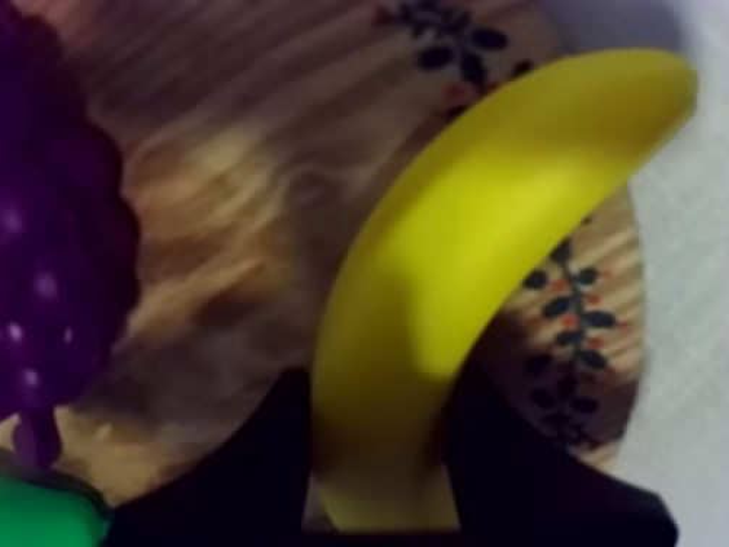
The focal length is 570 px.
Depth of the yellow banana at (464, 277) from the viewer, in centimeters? 10.1 cm
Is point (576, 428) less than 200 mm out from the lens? Yes
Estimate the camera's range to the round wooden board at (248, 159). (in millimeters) 136 mm
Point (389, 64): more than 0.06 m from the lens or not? Yes
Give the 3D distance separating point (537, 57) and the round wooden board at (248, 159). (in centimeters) 7.3 cm
